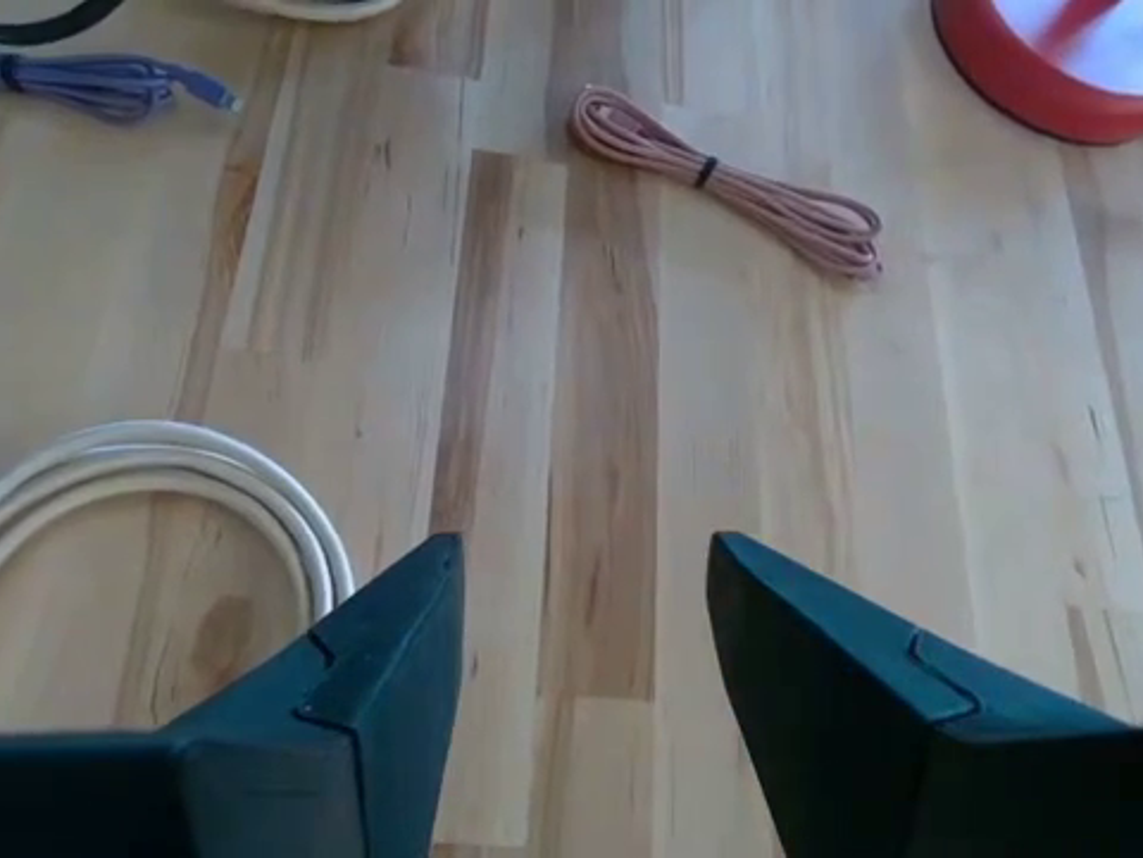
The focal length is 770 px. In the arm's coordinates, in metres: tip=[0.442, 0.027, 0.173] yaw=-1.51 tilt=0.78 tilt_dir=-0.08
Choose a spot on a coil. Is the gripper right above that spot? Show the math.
Coil: pixel (132, 537)
Going straight down, the gripper lands at: (484, 686)
Error right in the picture ≈ -0.127 m
Error up in the picture ≈ 0.048 m
Picture right, in the arm's axes = (cos(yaw), sin(yaw)) = (cos(-1.51), sin(-1.51)) = (0.061, -0.998)
Picture up, in the arm's axes = (-sin(yaw), cos(yaw)) = (0.998, 0.061)
Move = error right · picture right + error up · picture up = -0.127 · (0.061, -0.998) + 0.048 · (0.998, 0.061) = (0.040, 0.130) m
Goal = tip + move = (0.442, 0.027) + (0.040, 0.130) = (0.482, 0.157) m
Distance to move = √(0.040² + 0.130²) = 0.136 m
Lined up (within 0.02 m)? 0.136 ≥ 0.02, so no
